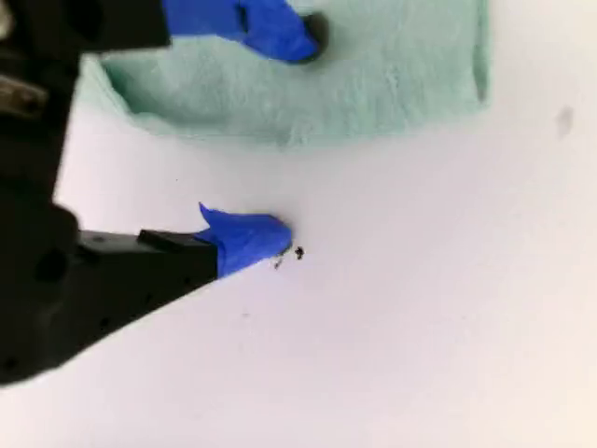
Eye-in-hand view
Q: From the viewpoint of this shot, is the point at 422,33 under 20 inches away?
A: yes
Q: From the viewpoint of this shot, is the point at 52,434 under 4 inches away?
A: no
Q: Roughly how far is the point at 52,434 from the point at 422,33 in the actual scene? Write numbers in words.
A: eleven inches
